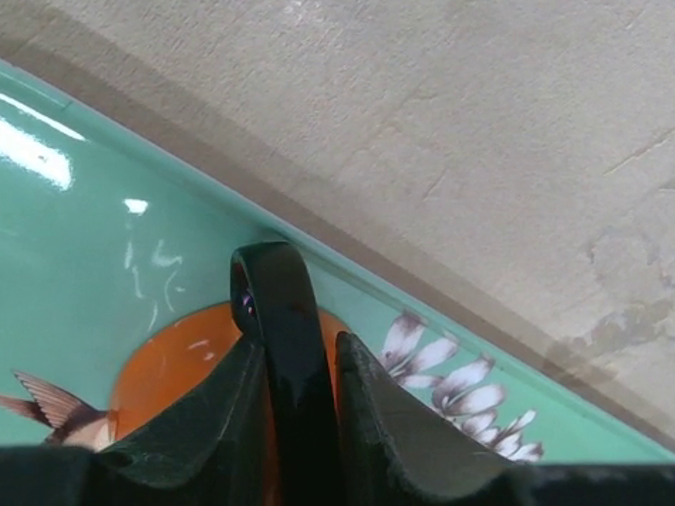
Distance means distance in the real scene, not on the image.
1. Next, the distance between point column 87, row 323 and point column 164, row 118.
around 6.4cm
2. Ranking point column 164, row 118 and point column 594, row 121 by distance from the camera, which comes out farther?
point column 594, row 121
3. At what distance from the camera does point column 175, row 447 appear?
around 7.8cm
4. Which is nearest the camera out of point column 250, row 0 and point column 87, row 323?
point column 250, row 0
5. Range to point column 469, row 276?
around 21.2cm
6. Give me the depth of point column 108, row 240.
around 15.9cm
